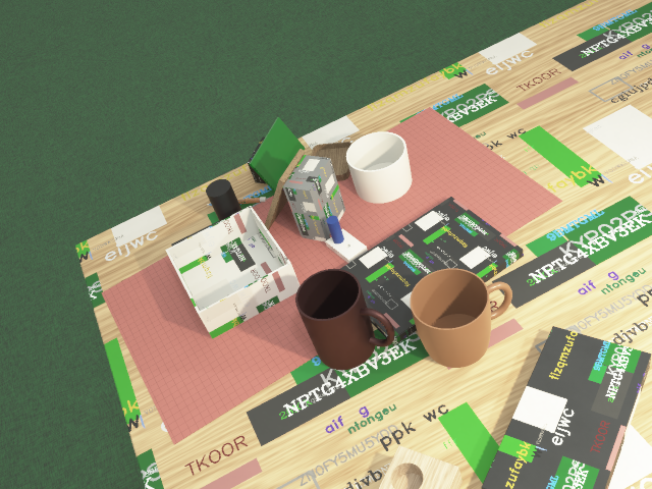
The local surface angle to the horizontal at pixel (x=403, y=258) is 0 deg.
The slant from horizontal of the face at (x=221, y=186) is 1 deg.
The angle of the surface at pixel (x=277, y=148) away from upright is 25 deg.
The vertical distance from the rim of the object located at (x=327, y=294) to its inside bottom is 0.111 metres.
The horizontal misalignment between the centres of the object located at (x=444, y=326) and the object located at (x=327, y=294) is 0.154 metres.
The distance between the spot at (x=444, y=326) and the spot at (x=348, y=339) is 0.142 metres.
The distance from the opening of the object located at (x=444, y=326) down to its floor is 0.087 metres.
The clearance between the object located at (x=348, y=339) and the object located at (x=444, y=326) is 0.028 metres.
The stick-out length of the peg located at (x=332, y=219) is 0.045 metres.
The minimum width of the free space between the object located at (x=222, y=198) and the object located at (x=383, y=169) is 0.197 metres.
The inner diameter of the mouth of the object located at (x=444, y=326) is 0.096 metres.
